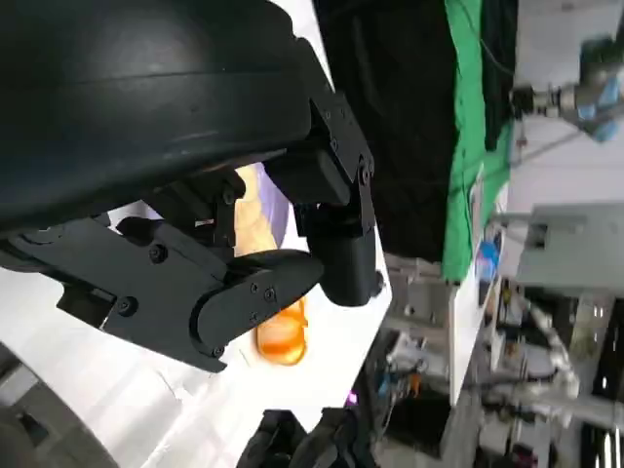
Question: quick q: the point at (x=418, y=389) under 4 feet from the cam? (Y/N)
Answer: N.

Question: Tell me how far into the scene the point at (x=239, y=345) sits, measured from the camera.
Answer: 1.5 feet.

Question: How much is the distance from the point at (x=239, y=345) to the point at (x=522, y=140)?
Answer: 5.0 feet.

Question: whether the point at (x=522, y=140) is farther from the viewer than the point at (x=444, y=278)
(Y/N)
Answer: Y.

